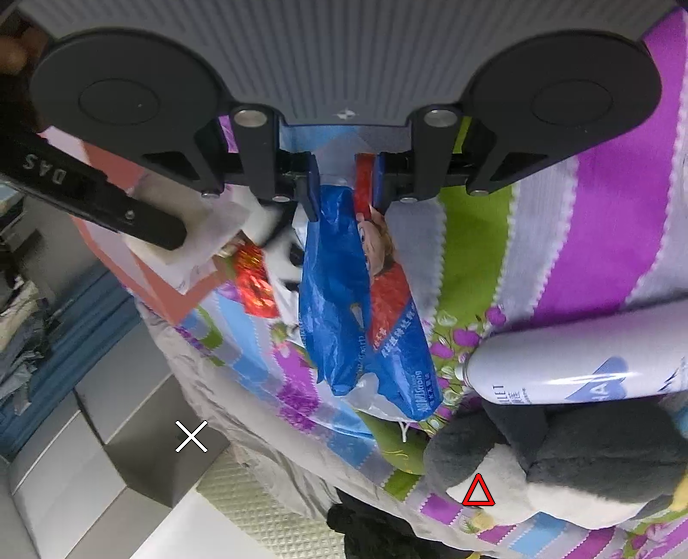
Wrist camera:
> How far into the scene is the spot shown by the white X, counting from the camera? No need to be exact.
196 cm
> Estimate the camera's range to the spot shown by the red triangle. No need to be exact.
25 cm
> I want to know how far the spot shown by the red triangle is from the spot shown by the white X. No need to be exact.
228 cm
